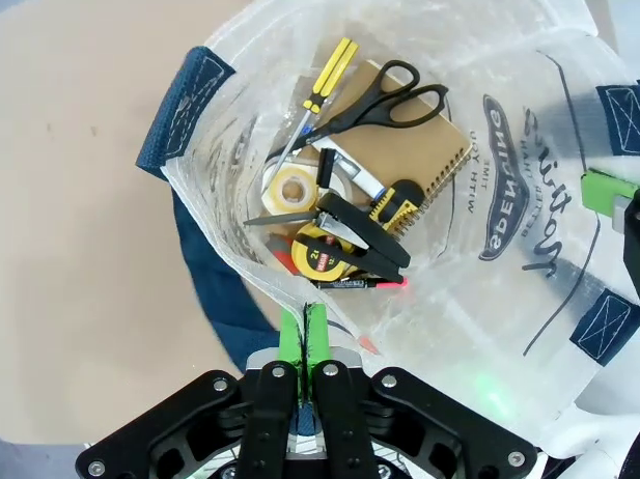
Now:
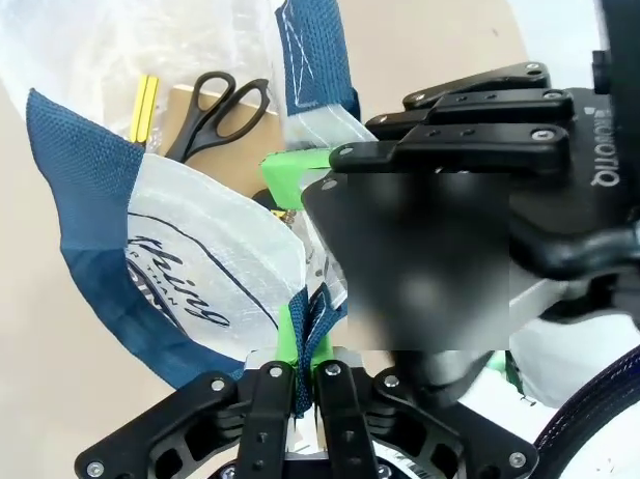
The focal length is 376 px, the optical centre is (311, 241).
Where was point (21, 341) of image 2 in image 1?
[127, 258]
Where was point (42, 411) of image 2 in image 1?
[129, 330]
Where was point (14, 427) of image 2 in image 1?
[91, 344]
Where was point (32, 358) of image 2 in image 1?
[135, 276]
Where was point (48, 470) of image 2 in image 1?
[115, 391]
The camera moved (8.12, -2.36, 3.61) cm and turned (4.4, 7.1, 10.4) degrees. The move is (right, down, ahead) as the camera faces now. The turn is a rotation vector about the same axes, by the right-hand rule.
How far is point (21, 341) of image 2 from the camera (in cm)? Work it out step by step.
Same point in image 1: (127, 258)
Lens distortion: too large to triangulate
Depth ≈ 32.1 cm
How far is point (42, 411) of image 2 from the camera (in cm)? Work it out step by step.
Same point in image 1: (129, 330)
Lens distortion: too large to triangulate
Depth ≈ 33.5 cm
